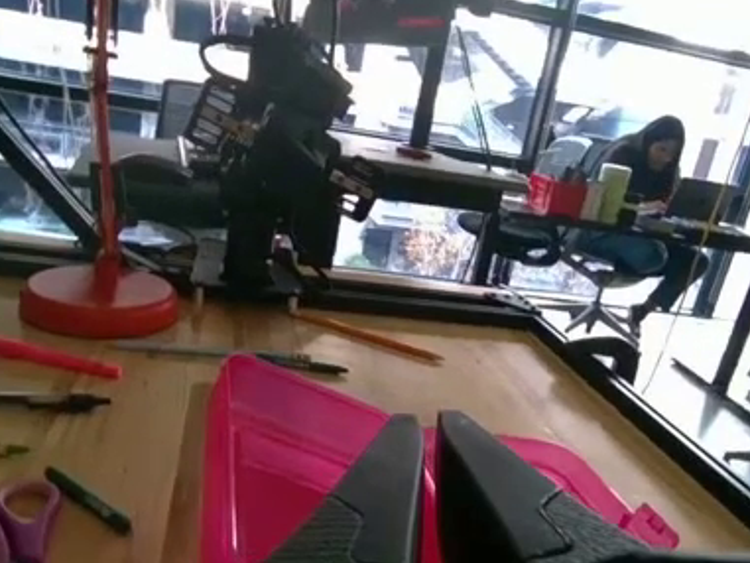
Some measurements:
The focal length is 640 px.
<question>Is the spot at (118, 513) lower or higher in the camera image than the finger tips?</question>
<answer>lower</answer>
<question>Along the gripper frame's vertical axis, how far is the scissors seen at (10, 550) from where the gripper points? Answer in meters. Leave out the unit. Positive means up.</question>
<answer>-0.162</answer>
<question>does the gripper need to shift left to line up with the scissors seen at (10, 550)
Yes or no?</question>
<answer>yes</answer>
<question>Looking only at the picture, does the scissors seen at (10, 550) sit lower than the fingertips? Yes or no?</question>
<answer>yes</answer>
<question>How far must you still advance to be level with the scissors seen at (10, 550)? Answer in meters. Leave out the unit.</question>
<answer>0.167</answer>
